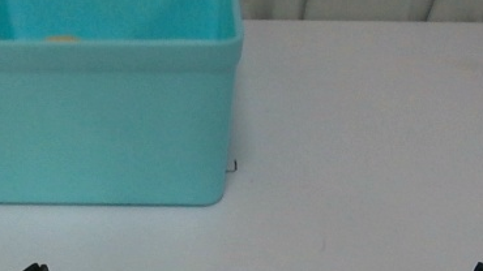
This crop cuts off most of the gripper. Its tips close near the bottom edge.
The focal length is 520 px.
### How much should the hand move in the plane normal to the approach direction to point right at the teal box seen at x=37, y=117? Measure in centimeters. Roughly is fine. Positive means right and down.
(-10, 6)

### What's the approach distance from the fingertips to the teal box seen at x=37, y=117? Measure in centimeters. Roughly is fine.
19

